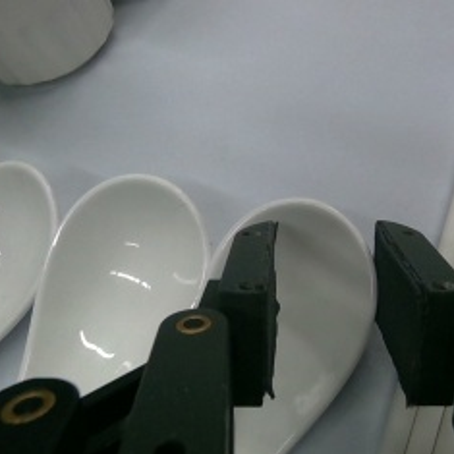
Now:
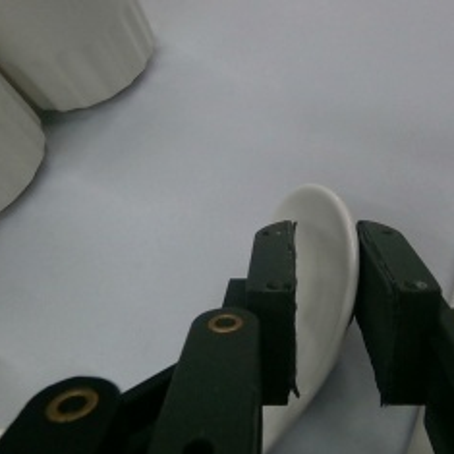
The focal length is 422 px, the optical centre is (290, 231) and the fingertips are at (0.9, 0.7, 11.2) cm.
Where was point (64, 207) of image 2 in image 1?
[134, 66]
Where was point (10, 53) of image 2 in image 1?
out of view
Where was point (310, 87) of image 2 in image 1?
out of view
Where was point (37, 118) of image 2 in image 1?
out of view
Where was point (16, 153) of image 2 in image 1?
[96, 14]
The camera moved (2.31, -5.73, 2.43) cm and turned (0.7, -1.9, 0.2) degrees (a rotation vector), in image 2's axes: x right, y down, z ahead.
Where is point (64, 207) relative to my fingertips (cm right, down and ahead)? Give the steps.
In image 1: (134, 66)
Lens distortion: small
Corrected for the turn = (134, 66) rotated by (-0.7, 1.9, -0.2) degrees = (150, 74)
Parallax in y = 74 - 207 = -133 px
Pixels from centre = 74 - 231 = -157 px
Depth = (focal length * move down - pixels from centre * move ahead) / parallax = (422 * (-5.73) - (-157) * 2.43) / (-133) = (-2418.06 - (-381.51)) / (-133) = -2036.55 / (-133) = 15.3 cm
Right of the camera = (x - centre x) * depth / focal length = (64 - 290) * 15.3 / 422 = -8.2 cm
Down from the camera = (y - centre y) * depth / focal length = (207 - 231) * 15.3 / 422 = -0.9 cm
From the fingertips = (right, down, depth) - fingertips = (-8.2, -0.9, 15.3) - (0.9, 0.7, 11.2) = (-9.1, -1.6, 4.1) cm
Is that point where the fingertips would close? no
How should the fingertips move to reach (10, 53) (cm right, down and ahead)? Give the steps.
In image 1: out of view, so can't triangulate
Estimated depth ≈ 14.0 cm
Right of the camera = (x - centre x) * depth / focal length = (10 - 290) * 14.0 / 422 = -9.3 cm
Down from the camera = (y - centre y) * depth / focal length = (53 - 231) * 14.0 / 422 = -5.9 cm
From the fingertips = (right, down, depth) - fingertips = (-9.3, -5.9, 14.0) - (0.9, 0.7, 11.2) = (-10.2, -6.6, 2.8) cm
Is that point where the fingertips would close? no
